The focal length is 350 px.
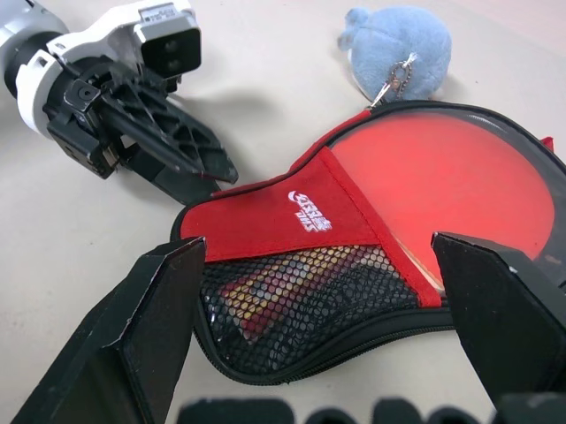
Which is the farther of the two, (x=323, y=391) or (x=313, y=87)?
(x=313, y=87)

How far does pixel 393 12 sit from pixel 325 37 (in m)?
0.088

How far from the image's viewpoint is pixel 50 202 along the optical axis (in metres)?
0.217

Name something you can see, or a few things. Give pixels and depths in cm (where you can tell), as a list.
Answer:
- case [301, 257]: 17.8 cm
- table tennis paddle [452, 190]

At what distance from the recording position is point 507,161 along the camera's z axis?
23.8 cm

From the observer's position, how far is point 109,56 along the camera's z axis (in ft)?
0.607

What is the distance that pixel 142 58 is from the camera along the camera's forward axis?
0.194 m

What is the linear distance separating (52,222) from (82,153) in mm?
65

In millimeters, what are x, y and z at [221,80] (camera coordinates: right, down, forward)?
(-48, -109, 292)

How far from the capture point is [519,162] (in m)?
0.238

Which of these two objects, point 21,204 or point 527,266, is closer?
point 527,266

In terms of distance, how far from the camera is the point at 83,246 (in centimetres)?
20.3

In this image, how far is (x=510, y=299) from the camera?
0.223 feet

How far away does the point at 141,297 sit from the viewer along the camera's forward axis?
0.065m

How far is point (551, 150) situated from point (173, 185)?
0.862 feet

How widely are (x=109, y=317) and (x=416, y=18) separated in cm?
28.0

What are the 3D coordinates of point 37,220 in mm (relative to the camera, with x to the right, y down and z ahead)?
(-147, 6, 210)

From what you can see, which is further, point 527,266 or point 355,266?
point 355,266
